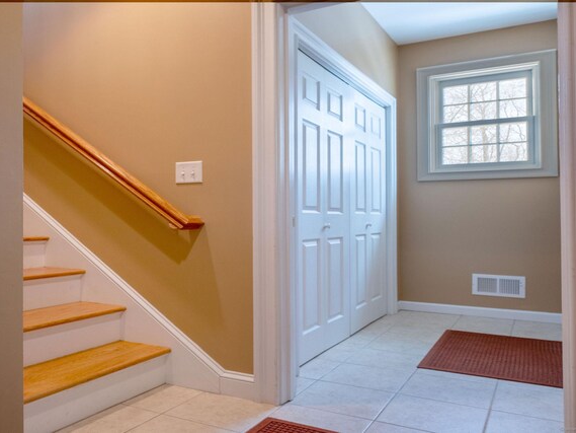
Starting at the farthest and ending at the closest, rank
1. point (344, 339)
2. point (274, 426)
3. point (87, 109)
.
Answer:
1. point (344, 339)
2. point (87, 109)
3. point (274, 426)

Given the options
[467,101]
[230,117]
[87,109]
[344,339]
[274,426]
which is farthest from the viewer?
[467,101]

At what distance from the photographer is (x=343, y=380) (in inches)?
94.2

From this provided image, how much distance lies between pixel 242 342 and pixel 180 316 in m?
0.38

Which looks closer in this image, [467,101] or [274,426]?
[274,426]

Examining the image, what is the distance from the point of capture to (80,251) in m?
2.56

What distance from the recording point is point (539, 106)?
12.4ft

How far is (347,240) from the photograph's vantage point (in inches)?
128

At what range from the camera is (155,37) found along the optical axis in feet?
7.84

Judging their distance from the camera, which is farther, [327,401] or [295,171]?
[295,171]

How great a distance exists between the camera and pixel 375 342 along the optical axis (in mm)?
3143

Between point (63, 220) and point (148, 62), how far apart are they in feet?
3.37

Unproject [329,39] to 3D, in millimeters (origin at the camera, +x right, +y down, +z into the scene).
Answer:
(266, -1135, 2929)

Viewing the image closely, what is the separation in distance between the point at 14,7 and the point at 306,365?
2.21m

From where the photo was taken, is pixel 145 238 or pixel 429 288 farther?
pixel 429 288

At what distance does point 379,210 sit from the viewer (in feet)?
12.8

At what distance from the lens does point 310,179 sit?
8.96ft

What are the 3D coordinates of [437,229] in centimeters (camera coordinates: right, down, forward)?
(135, 12, 411)

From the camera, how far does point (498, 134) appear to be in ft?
12.9

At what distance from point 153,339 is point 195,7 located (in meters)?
1.69

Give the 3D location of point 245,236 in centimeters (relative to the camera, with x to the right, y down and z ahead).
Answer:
(-20, 9, 213)

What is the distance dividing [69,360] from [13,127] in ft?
4.46

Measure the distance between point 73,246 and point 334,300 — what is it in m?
1.64
